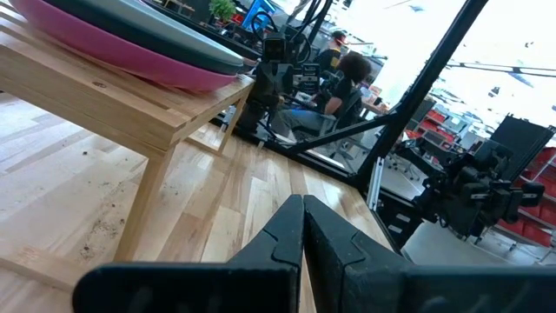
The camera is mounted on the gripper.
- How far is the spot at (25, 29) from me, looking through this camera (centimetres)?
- ~19.8 centimetres
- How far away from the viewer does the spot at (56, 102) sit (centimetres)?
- ~17.3 centimetres
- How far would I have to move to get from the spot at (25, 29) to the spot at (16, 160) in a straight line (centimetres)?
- ~19.6 centimetres
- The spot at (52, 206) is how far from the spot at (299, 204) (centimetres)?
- ~31.1 centimetres
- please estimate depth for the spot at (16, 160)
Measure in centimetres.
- ~32.0 centimetres
